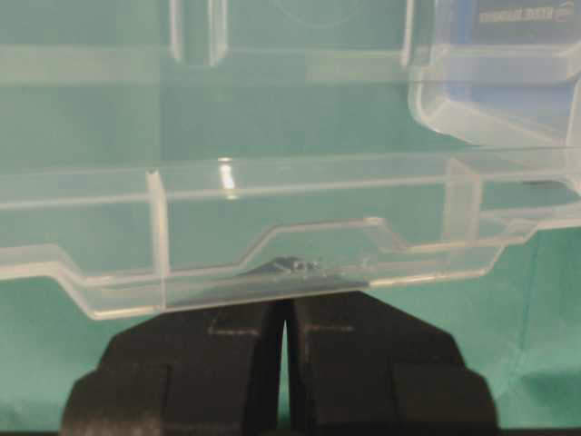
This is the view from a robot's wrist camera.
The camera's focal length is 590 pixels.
Compute the depth of the spot at pixel <286, 69> in camera coordinates.
[A] 12.5 inches [B] 22.6 inches [C] 40.8 inches
Answer: [A]
Depth to the spot at pixel <293, 139>, please.
[A] 13.0 inches [B] 6.7 inches
Answer: [A]
distance camera the spot at pixel <93, 135>
[A] 24.2 inches [B] 12.3 inches [C] 47.5 inches
Answer: [B]
What's the camera depth reading for the spot at pixel <325, 138>?
[A] 2.9 inches [B] 6.2 inches [C] 13.1 inches [D] 27.8 inches
Answer: [C]
Depth to the spot at pixel <385, 70>, please.
[A] 12.8 inches [B] 24.7 inches
Answer: [A]
Tell me the distance from the camera to the spot at pixel <172, 35>.
[A] 6.2 inches [B] 12.0 inches
Answer: [B]
